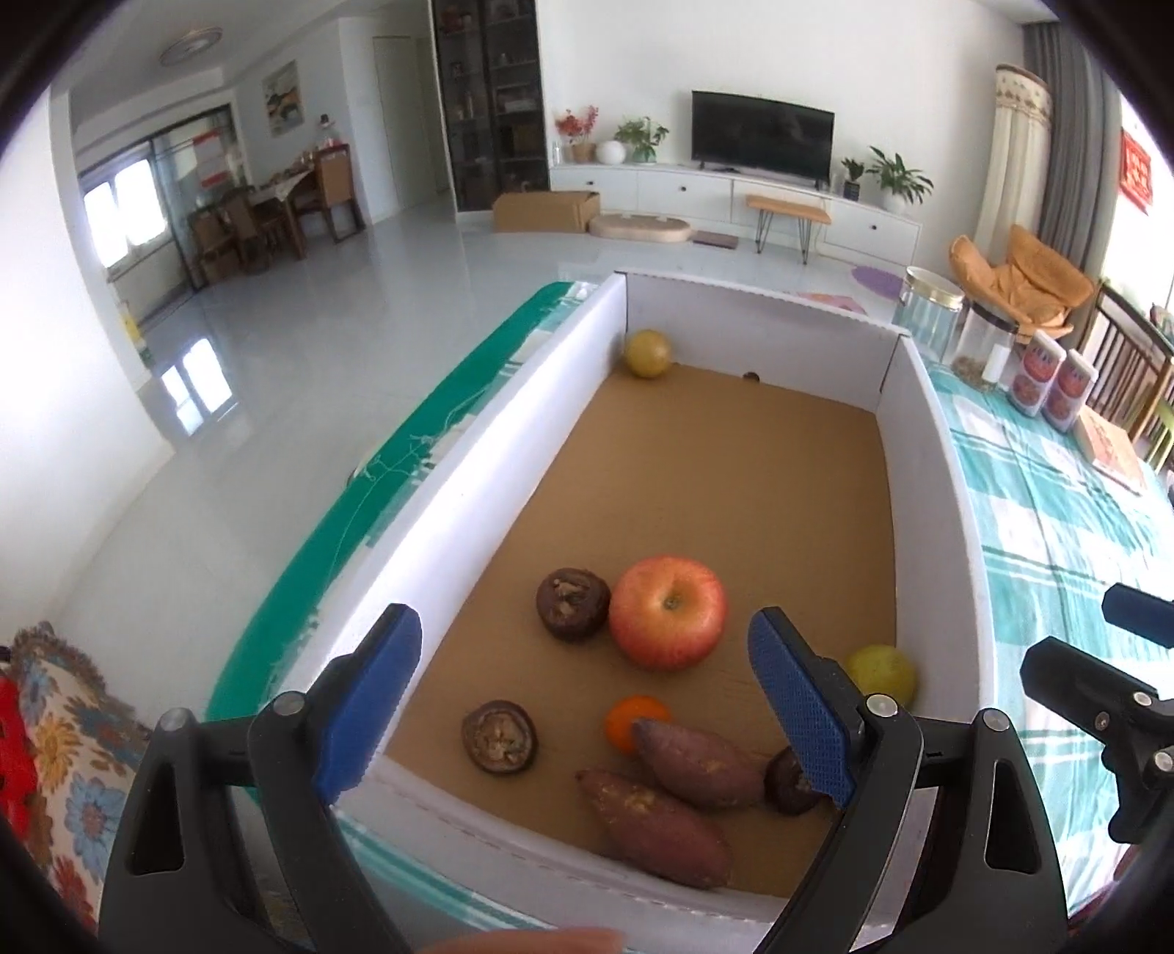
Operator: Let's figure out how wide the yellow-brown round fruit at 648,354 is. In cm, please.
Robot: About 5.1 cm, judging by the image.
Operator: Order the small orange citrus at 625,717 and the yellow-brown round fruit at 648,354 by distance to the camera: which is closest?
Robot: The small orange citrus is closest.
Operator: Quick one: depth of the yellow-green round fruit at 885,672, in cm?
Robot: Maybe 19.4 cm.
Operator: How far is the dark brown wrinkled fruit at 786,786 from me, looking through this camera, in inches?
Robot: Maybe 7.0 in.
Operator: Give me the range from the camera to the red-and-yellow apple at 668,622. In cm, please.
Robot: It's about 22.5 cm away.
